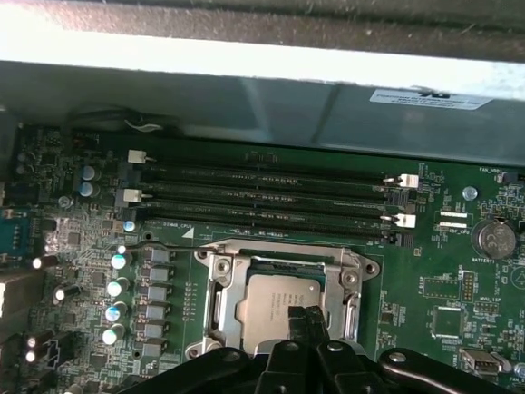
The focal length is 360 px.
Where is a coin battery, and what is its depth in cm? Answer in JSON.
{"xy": [493, 240], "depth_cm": 19.2}
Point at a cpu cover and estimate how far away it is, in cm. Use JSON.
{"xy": [224, 284], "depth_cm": 19.6}
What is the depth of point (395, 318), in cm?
19.7
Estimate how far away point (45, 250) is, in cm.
20.3
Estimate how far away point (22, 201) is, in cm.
19.2
